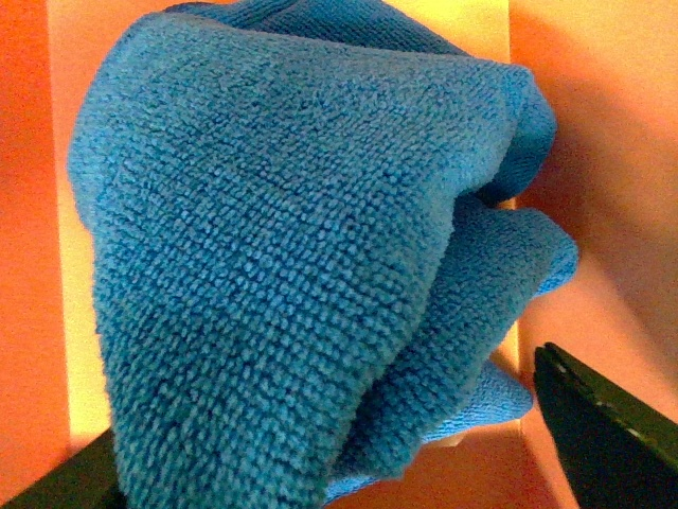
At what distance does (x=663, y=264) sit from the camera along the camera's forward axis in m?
0.111

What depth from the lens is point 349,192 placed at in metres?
0.067

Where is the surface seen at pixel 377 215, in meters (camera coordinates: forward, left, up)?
(0.066, -0.006, 0.007)

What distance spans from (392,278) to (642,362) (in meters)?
0.099

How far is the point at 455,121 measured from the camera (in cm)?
7.8

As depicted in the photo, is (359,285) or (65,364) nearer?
(359,285)

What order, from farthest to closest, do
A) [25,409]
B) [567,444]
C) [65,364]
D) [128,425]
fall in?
[65,364]
[25,409]
[567,444]
[128,425]

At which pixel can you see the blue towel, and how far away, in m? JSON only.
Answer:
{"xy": [286, 233], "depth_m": 0.065}

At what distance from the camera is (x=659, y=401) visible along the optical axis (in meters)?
0.112

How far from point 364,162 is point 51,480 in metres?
0.067

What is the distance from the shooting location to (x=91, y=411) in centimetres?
19.8

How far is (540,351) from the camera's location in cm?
9.9

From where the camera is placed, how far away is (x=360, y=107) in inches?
3.03

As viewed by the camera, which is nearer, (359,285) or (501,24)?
(359,285)

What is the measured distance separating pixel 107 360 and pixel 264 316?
0.080 feet

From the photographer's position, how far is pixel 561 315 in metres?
0.154

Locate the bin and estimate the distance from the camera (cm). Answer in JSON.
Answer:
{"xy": [593, 127], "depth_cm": 13.5}

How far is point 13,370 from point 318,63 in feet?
0.570

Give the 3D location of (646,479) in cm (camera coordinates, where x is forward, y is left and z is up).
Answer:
(6.9, -5.1, -3.6)
